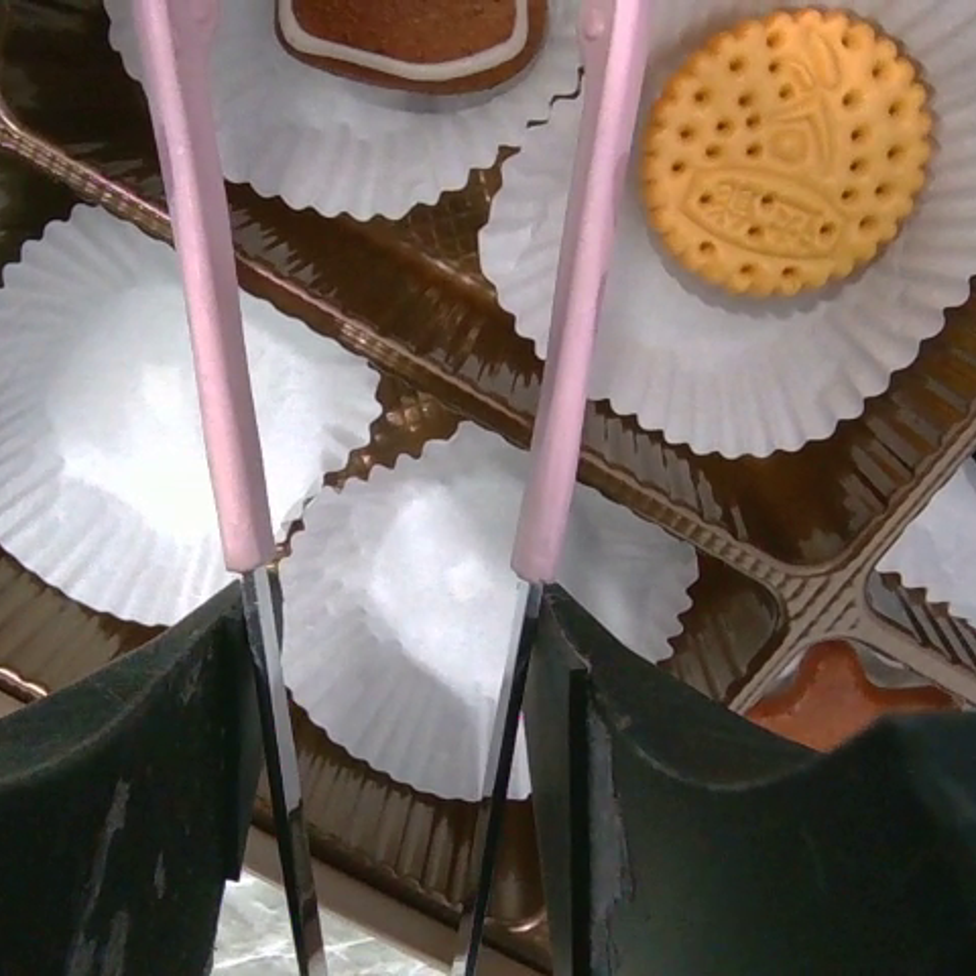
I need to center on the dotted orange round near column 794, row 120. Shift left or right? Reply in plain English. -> The lateral correction needed for the dotted orange round near column 794, row 120 is to the right.
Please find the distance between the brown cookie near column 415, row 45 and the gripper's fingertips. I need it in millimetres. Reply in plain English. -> Measured from the fingertips, the brown cookie near column 415, row 45 is 95 mm away.
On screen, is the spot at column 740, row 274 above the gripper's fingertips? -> Yes.
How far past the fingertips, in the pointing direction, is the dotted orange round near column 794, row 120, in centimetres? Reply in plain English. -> The forward distance from the fingertips along the gripper's axis to the dotted orange round near column 794, row 120 is 6.1 cm.
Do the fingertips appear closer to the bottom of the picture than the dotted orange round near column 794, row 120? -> Yes.
